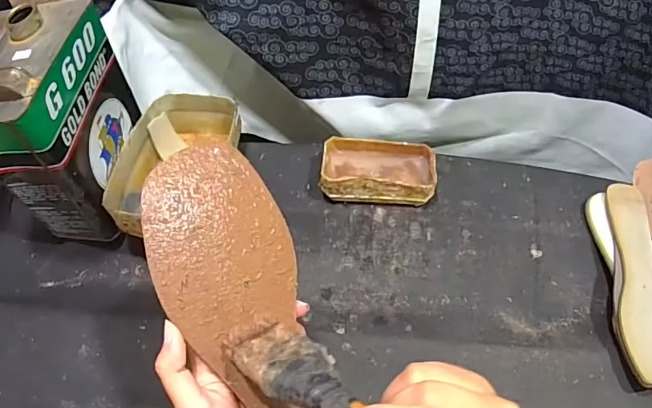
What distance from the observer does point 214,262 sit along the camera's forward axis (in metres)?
0.278

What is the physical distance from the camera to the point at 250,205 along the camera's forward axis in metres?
0.294

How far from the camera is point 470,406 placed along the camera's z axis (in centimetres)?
20.0

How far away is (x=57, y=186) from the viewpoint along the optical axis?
1.501 ft

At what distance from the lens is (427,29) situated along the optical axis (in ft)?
2.022

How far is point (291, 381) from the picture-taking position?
0.230 meters

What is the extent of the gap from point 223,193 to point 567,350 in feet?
1.319

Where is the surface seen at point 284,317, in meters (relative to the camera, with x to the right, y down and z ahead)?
(-0.025, 0.068, 0.294)

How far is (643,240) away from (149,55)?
0.735 meters

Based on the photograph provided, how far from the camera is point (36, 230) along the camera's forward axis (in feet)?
1.919

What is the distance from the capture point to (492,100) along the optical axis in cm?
75.4

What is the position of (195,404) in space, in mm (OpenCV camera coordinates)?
(-74, 109, 252)

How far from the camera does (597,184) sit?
0.596 metres

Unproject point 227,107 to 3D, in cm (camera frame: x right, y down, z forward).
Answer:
(-11.7, -11.9, 58.3)

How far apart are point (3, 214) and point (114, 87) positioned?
25.2 cm
